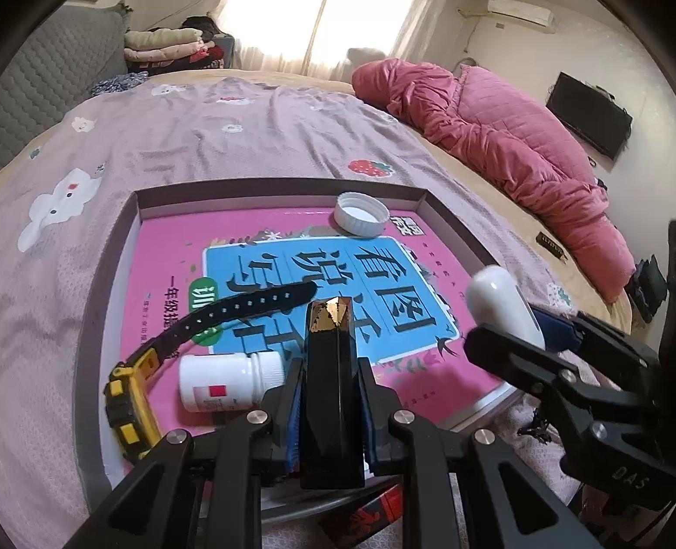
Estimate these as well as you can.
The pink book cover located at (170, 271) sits 15.9 cm from the camera.
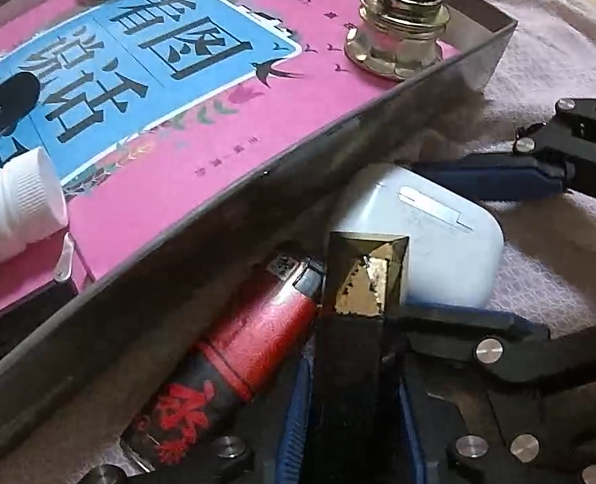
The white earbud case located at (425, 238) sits 12.3 cm from the camera.
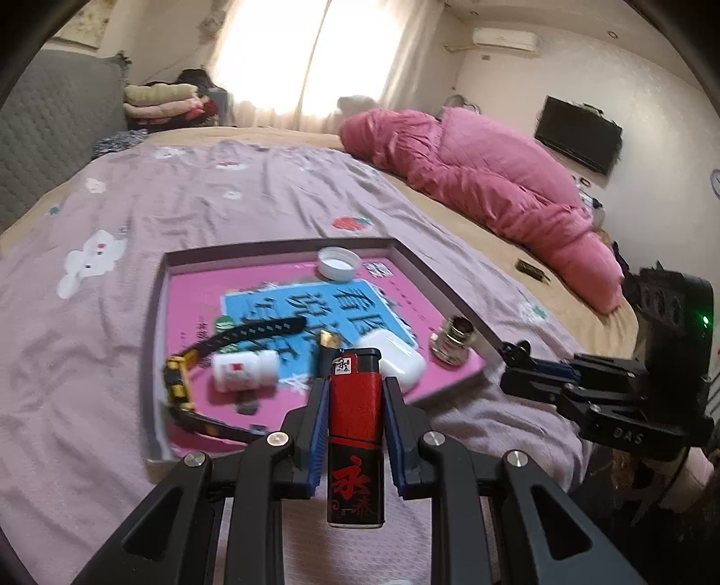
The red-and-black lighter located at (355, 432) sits 10.1 cm from the camera.
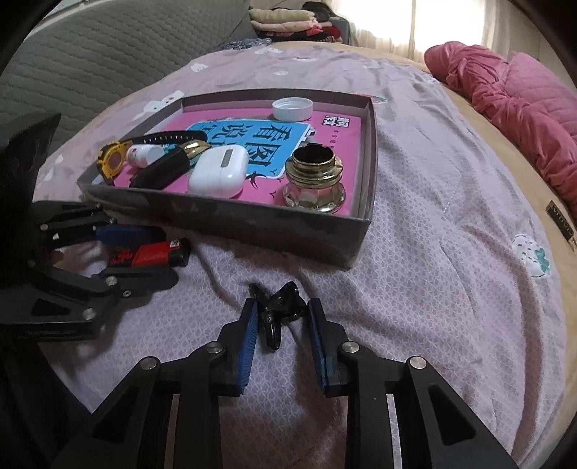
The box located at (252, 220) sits 12.3 cm from the camera.
